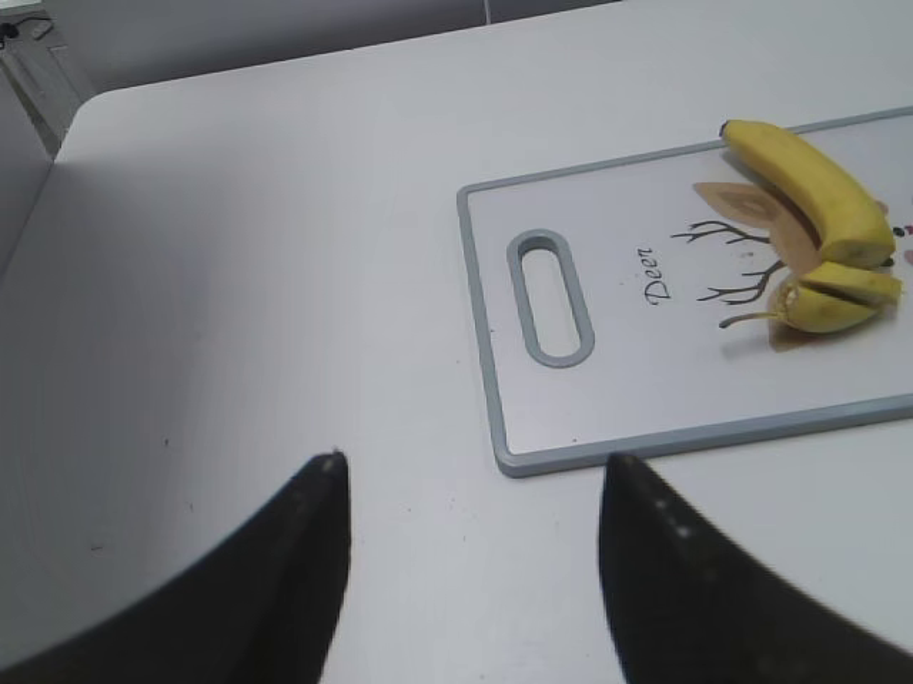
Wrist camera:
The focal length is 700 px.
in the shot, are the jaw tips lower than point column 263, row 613 no
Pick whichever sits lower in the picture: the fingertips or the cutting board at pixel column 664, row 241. the fingertips
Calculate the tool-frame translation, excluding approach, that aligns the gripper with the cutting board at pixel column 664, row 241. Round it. 12 cm right, 4 cm down
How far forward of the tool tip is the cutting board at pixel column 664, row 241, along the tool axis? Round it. around 33 cm
